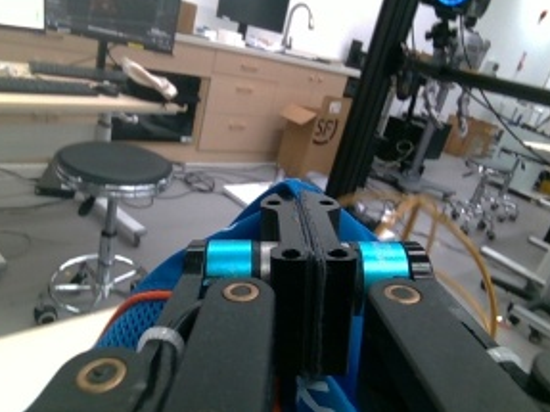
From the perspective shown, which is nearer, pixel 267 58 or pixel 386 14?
pixel 386 14

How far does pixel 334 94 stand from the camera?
136.91 inches

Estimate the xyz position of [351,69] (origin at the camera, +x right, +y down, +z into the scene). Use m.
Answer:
(0.634, -1.134, 3.502)

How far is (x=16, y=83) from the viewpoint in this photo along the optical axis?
4.130 ft

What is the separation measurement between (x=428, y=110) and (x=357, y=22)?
100.7 cm

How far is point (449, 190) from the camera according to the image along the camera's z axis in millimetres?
3543

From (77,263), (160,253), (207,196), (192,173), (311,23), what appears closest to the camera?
(77,263)

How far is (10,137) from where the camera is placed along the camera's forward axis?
5.177 ft

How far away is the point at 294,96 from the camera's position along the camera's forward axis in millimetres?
3234

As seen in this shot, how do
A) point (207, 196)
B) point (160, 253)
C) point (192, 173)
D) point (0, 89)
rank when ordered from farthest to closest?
point (192, 173), point (207, 196), point (160, 253), point (0, 89)

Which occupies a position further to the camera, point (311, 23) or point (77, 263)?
point (311, 23)

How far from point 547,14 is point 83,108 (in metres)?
5.130

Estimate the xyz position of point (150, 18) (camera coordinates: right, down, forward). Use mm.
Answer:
(-519, -781, 1707)

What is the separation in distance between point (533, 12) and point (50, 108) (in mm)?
5126

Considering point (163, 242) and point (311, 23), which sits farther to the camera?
point (311, 23)

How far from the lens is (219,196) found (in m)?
2.501

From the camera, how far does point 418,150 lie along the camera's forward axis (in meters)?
3.612

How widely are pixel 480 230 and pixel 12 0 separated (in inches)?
120.30

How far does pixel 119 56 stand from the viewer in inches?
84.42

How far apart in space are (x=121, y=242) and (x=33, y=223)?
391 mm

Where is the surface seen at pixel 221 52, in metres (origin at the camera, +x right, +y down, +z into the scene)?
(-0.355, -1.007, 2.722)

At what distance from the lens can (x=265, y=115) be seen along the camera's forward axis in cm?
314.5

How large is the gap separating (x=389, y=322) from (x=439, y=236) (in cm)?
290.9
